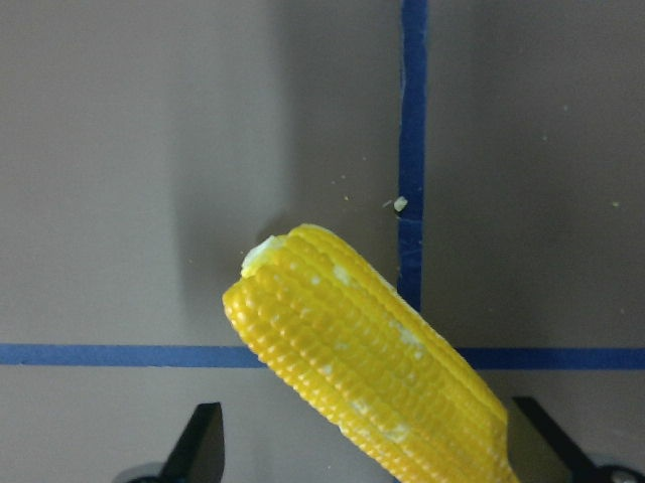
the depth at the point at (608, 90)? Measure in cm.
around 17.7 cm
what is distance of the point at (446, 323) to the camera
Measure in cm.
around 19.8 cm
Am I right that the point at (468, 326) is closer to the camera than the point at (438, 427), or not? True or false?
false
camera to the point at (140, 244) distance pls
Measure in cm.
around 19.6 cm
